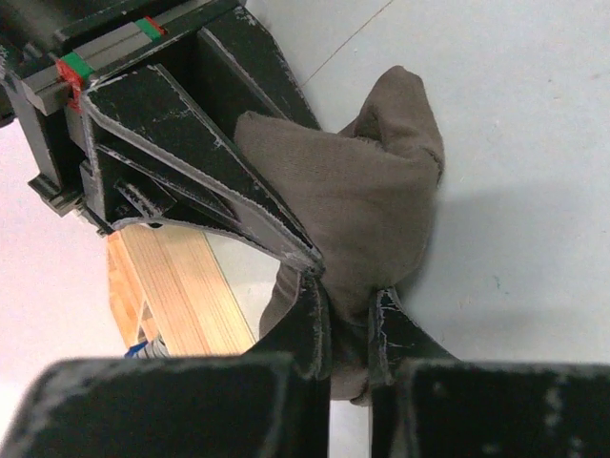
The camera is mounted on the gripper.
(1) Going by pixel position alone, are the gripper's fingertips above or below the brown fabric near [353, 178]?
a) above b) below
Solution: b
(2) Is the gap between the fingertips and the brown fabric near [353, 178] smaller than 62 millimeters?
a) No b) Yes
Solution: b
